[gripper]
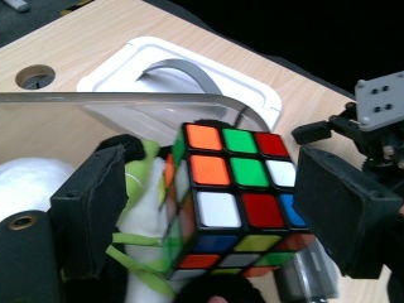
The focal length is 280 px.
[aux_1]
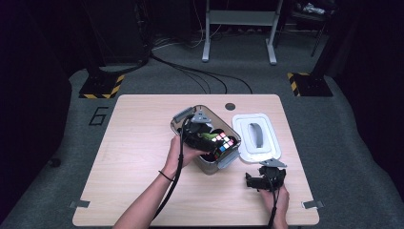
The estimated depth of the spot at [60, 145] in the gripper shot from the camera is 193 mm.
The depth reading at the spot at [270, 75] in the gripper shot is 416 mm.
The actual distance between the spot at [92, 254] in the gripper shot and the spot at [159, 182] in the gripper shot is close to 102 mm.
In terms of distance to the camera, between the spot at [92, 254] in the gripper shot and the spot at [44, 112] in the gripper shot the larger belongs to the spot at [44, 112] in the gripper shot.
